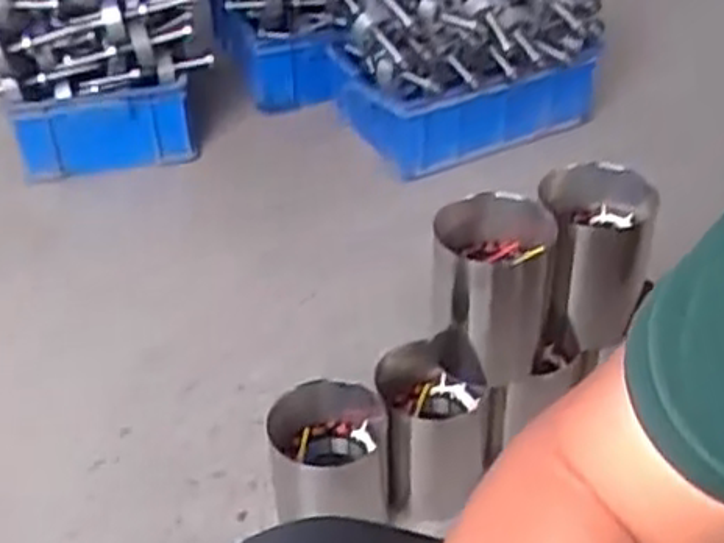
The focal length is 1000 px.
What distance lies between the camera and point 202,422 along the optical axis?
122.2 centimetres

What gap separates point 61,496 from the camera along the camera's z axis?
110.8 centimetres

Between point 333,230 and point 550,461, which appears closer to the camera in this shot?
point 550,461

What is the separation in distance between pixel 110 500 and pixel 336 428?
0.274 m

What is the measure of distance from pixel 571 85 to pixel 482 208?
697 millimetres

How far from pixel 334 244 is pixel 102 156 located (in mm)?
450

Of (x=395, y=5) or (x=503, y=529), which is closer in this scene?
(x=503, y=529)

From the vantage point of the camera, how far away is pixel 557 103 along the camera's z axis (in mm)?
1651

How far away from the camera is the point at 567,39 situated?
1572mm

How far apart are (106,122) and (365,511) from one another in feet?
2.857

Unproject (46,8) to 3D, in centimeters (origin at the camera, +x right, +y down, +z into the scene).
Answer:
(-47.0, -39.1, 148.8)

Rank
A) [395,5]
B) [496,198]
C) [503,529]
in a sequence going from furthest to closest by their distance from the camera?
1. [395,5]
2. [496,198]
3. [503,529]

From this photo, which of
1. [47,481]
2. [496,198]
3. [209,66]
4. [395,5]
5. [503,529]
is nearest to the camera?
[503,529]

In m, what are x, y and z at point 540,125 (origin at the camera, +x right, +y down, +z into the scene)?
(0.297, -0.243, 1.662)

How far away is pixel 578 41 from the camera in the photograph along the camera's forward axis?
5.200 ft

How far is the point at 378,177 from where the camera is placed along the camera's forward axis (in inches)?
61.66

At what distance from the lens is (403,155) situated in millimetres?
1560

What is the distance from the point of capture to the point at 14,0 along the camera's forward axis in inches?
59.01

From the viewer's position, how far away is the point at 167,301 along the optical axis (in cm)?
145.1

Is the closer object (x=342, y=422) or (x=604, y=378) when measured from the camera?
(x=604, y=378)

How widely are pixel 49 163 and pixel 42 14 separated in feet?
0.930

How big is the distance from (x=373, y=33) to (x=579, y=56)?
0.372 m

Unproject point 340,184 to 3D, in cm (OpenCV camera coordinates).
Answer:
(-3.2, -13.3, 154.0)
